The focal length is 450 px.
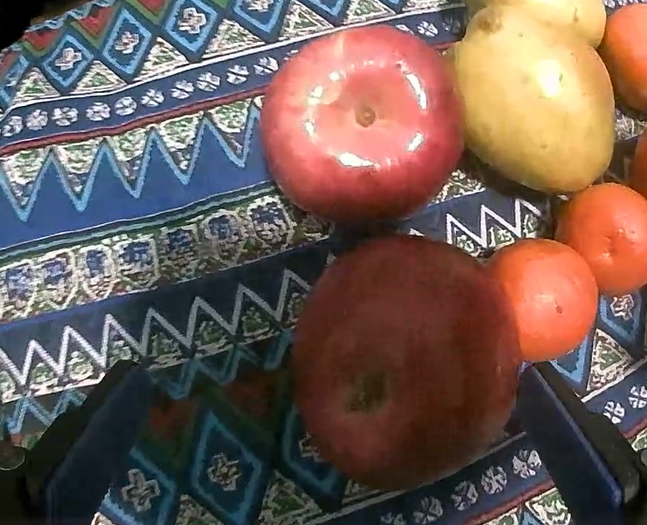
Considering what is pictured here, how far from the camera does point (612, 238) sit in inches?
5.43

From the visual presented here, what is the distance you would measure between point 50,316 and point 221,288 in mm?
70

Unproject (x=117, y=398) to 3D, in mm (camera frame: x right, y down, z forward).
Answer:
(-47, 32, 91)

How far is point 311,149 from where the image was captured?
5.14 inches

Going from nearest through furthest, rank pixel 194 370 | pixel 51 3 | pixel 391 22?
1. pixel 194 370
2. pixel 391 22
3. pixel 51 3

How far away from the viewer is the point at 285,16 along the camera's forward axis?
0.665 feet

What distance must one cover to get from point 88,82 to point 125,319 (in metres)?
0.123

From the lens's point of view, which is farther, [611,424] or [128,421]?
[128,421]

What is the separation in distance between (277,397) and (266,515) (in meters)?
0.045

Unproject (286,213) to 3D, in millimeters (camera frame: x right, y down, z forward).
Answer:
(-15, -20, 179)

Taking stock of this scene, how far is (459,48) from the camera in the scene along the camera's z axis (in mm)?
150

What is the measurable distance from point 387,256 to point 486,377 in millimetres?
42

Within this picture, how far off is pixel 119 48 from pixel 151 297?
0.436 feet

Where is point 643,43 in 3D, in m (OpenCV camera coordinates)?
(0.158, -0.105, 0.158)

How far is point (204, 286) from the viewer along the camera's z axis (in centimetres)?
16.6

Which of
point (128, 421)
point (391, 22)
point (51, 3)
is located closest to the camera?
point (128, 421)

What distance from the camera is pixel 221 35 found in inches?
7.87

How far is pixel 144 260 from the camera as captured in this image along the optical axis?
0.165 m

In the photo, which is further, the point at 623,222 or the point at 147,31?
the point at 147,31

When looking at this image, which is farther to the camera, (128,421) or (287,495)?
(287,495)

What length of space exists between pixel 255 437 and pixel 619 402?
0.148 meters

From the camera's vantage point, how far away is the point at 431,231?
179mm

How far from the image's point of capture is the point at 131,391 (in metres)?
0.098
